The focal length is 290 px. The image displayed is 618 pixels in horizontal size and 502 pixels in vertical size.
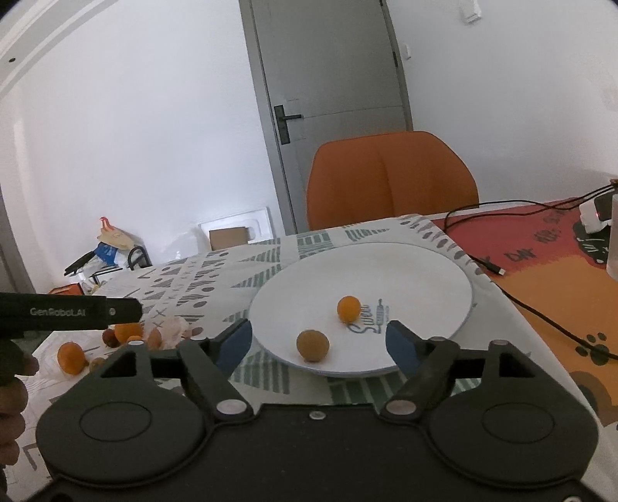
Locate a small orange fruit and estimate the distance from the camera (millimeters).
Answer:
(348, 308), 271 millimeters

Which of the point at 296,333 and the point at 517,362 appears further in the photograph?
the point at 296,333

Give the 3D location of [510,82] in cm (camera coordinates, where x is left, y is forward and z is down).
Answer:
(-63.2, 65.5, -56.6)

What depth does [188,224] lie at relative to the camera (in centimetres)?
176.2

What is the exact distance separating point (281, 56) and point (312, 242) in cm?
147.6

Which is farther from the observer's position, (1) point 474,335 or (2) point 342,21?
(2) point 342,21

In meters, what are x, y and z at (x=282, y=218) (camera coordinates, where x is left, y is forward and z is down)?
(0.221, 1.790, -0.232)

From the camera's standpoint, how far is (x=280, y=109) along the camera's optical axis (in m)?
1.53

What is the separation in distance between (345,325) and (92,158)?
2.19m

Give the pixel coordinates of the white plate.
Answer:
(425,278)

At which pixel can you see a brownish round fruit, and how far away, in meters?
(313, 345), 0.222 meters

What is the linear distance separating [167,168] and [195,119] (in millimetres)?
360

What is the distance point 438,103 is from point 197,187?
1.48 metres

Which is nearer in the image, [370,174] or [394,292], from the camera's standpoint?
[394,292]

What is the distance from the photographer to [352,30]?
4.421 ft

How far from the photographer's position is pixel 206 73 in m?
1.41

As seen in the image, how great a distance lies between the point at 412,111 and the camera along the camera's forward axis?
1.54 m

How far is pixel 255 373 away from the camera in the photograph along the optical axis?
234 millimetres

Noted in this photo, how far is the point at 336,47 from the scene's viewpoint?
1.39 meters

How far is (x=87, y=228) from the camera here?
5.564 ft
